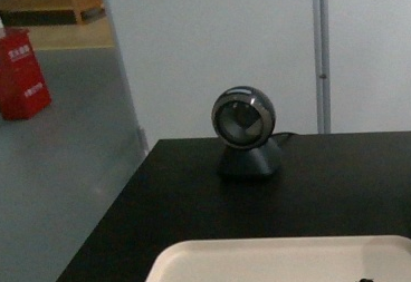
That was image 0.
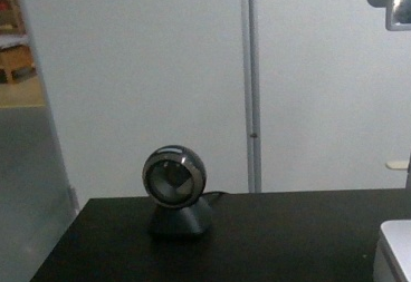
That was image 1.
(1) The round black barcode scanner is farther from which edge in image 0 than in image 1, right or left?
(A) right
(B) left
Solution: B
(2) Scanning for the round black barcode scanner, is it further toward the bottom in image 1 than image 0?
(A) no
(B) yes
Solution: B
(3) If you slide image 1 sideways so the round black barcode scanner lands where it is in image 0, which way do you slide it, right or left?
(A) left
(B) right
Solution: B
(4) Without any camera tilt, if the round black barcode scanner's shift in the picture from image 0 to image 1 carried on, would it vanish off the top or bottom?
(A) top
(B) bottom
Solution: B
